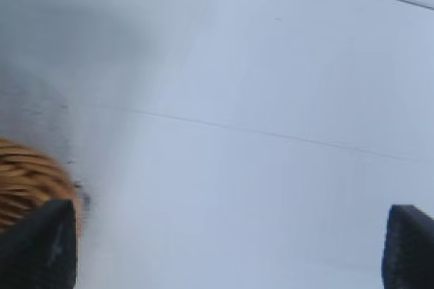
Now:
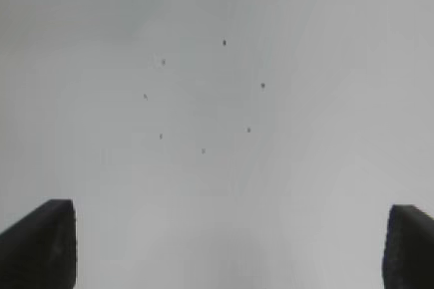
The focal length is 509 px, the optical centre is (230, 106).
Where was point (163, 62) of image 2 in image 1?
out of view
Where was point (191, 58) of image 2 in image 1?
out of view
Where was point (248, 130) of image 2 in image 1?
out of view
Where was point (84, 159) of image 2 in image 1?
out of view
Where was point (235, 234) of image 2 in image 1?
out of view
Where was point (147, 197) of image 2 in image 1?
out of view
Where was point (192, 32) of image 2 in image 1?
out of view
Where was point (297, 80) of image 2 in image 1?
out of view
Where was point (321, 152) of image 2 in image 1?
out of view
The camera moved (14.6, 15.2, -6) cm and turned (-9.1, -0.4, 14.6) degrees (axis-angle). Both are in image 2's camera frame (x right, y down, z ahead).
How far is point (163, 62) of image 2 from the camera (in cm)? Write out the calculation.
In image 1: out of view, so can't triangulate
Estimated depth ≈ 38.4 cm
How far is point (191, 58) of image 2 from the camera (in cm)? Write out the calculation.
In image 1: out of view, so can't triangulate
Estimated depth ≈ 38.3 cm
